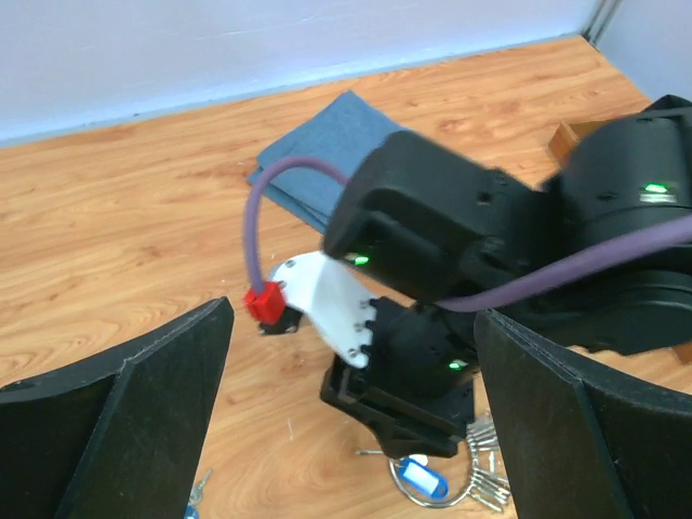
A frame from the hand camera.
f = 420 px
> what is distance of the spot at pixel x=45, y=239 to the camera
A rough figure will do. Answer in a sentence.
The depth is 510 mm.
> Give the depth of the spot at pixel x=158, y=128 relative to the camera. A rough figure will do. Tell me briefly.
About 618 mm from the camera.
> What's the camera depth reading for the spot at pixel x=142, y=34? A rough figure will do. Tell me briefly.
Maybe 558 mm.
